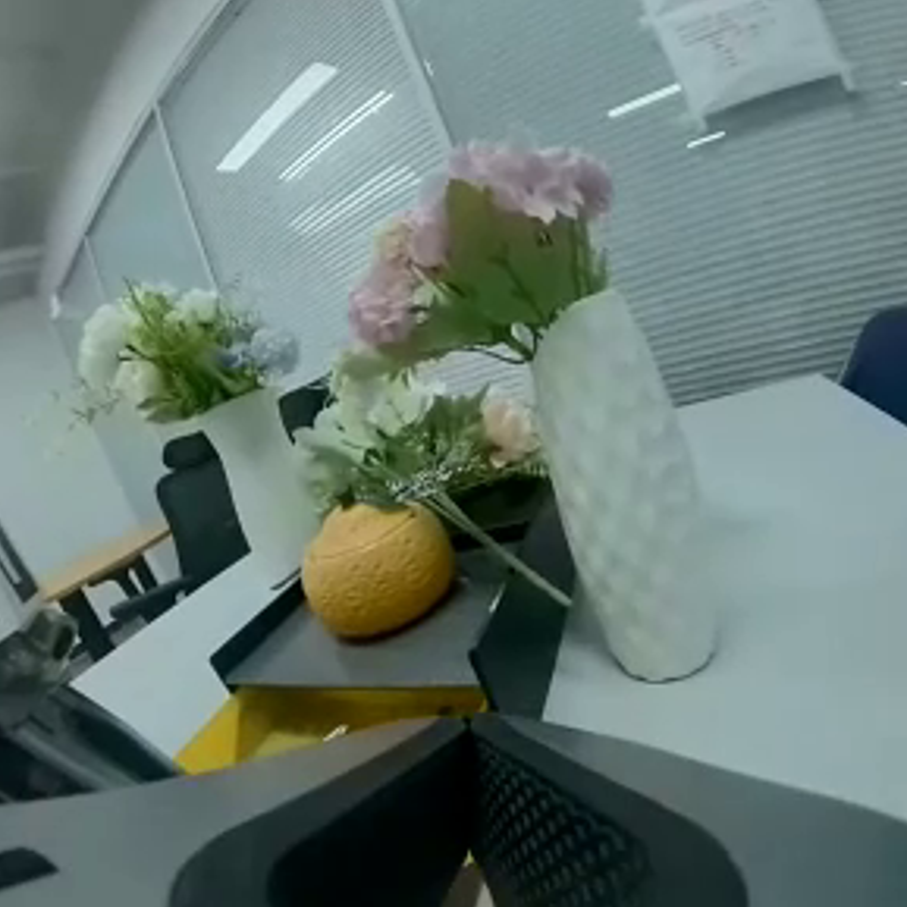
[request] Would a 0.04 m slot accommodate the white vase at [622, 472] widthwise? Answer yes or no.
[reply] no
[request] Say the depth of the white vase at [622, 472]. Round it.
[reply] 21 cm
